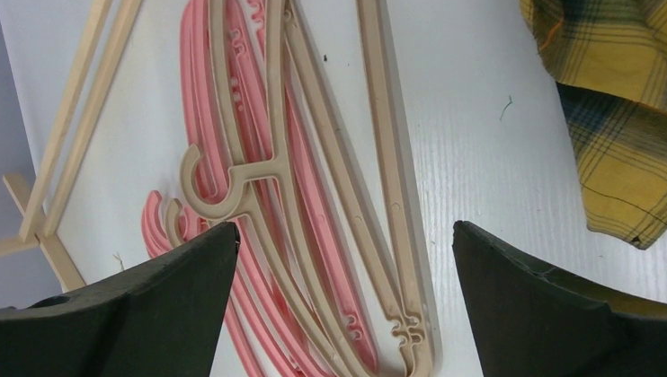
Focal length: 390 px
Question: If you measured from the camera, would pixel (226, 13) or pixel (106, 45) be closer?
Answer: Pixel (226, 13).

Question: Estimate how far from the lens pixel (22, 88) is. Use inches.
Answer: About 24.8 in.

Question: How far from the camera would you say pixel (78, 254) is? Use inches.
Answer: About 24.6 in.

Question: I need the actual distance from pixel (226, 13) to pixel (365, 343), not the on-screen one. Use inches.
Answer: About 12.9 in.

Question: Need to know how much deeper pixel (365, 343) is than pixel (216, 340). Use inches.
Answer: About 8.7 in.

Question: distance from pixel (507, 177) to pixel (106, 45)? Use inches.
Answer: About 17.6 in.

